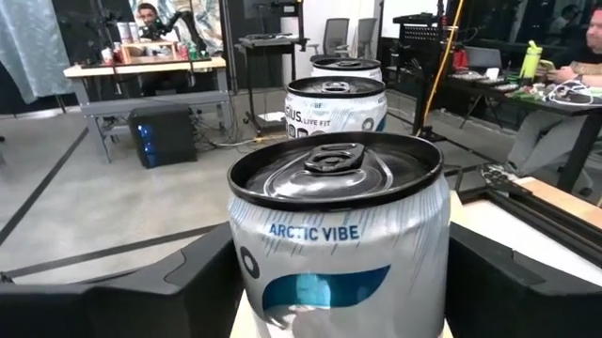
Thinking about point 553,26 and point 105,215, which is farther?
point 553,26

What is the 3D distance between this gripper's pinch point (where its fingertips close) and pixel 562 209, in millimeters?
662

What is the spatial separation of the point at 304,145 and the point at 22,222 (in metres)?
2.59

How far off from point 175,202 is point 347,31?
3532mm

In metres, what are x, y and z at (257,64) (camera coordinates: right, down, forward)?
(-0.628, -1.462, 4.114)

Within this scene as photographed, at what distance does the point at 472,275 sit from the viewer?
0.07 m

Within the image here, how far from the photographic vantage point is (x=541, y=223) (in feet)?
1.71

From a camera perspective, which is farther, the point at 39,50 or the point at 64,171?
the point at 39,50

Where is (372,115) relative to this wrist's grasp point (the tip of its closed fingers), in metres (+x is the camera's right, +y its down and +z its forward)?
(0.024, -0.047, 0.042)

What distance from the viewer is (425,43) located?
218.0cm

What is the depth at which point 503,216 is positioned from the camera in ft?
1.85

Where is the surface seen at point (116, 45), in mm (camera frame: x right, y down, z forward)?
(-1588, -1074, 2553)

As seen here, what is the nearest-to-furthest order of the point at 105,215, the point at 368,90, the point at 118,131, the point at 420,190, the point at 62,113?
1. the point at 420,190
2. the point at 368,90
3. the point at 105,215
4. the point at 118,131
5. the point at 62,113

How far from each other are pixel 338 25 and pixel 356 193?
4.75 m

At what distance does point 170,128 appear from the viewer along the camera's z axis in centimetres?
260.6

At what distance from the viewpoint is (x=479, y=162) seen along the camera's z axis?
8.673 ft

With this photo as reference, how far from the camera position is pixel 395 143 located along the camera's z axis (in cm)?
9.6

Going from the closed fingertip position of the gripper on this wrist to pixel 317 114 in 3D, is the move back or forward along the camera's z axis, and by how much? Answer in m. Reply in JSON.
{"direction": "forward", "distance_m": 0.043}

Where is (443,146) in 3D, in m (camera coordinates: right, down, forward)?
(1.375, -0.248, 2.983)

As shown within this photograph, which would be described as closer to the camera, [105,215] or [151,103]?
[105,215]

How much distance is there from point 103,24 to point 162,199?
1.62m

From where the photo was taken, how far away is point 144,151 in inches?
102.21

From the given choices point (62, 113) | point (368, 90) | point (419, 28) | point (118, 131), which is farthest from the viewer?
point (62, 113)

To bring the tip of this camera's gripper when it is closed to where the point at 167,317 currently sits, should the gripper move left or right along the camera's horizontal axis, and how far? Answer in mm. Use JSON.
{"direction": "left", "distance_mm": 34}

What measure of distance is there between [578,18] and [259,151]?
3861mm

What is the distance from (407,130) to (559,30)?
5.286 feet

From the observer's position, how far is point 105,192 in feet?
7.46
